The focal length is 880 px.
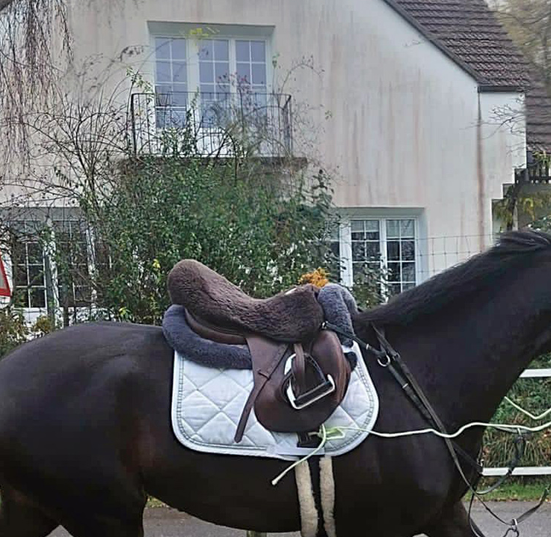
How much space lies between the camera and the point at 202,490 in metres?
3.38

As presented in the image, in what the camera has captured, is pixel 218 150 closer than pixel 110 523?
No

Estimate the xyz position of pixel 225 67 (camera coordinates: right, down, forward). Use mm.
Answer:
(-724, -2925, 13291)

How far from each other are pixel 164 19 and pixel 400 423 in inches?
418

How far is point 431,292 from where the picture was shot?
11.6ft

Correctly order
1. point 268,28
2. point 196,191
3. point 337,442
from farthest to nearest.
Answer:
point 268,28, point 196,191, point 337,442

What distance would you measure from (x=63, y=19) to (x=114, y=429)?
6.15 metres

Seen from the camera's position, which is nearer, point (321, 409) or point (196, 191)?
point (321, 409)

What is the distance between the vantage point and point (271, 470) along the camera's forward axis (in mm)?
3288

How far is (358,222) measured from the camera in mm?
13323

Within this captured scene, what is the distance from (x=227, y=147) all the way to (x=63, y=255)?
7.96ft

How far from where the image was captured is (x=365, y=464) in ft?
10.7

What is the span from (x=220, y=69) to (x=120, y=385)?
10.4 metres

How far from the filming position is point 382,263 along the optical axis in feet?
33.7

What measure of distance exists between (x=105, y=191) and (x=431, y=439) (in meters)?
7.19

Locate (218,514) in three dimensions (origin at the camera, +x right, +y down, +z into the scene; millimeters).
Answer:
(-227, 977, 3438)

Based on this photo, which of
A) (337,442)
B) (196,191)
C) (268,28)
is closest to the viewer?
(337,442)

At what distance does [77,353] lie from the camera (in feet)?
11.7

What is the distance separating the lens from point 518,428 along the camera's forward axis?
3.49m

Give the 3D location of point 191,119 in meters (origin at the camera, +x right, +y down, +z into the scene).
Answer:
(-0.94, -1.66, 10.14)

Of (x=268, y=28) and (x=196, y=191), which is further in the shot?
(x=268, y=28)

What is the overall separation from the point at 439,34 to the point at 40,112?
279 inches

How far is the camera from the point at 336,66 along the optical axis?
13.2 meters
